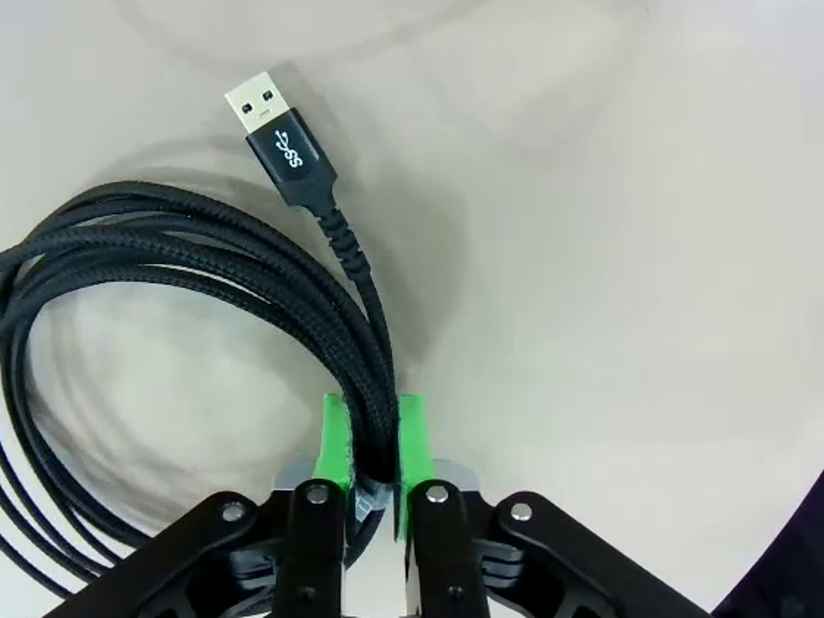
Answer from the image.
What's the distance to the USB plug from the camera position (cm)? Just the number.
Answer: 12
